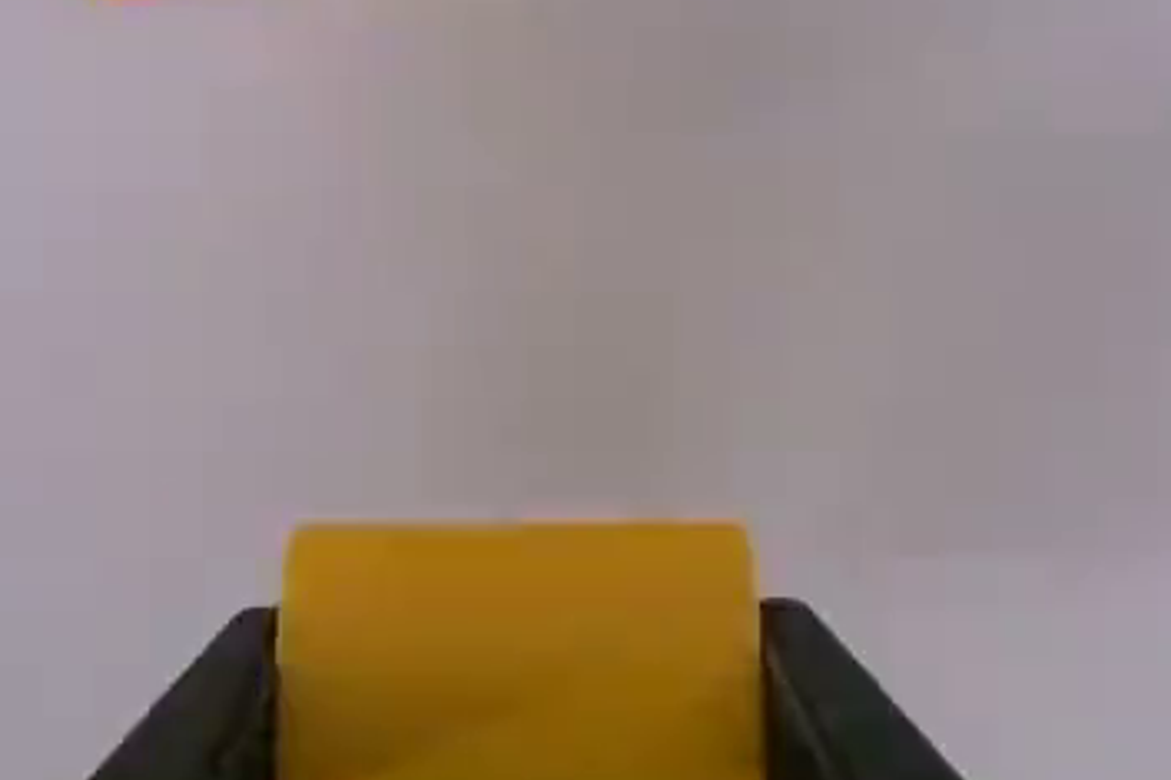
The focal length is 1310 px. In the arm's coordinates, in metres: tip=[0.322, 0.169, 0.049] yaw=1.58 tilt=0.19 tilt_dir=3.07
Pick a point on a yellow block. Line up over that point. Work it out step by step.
Yellow block: at (522, 765)
Spot straight below the gripper: (534, 678)
Gap right in the picture ~ -0.001 m
Gap up in the picture ~ 0.002 m
Picture right, in the arm's axes = (cos(yaw), sin(yaw)) = (cos(1.58), sin(1.58)) = (-0.009, 1.000)
Picture up, in the arm's axes = (-sin(yaw), cos(yaw)) = (-1.000, -0.009)
Move = gap right * picture right + gap up * picture up = -0.001 * (-0.009, 1.000) + 0.002 * (-1.000, -0.009) = (-0.002, -0.001) m
Goal = tip + move = (0.322, 0.169) + (-0.002, -0.001) = (0.320, 0.168) m
Length of the move = sqrt((-0.002)**2 + (-0.001)**2) = 0.002 m
Lined up before moving (within 0.02 m)? 0.002 < 0.02, so yes
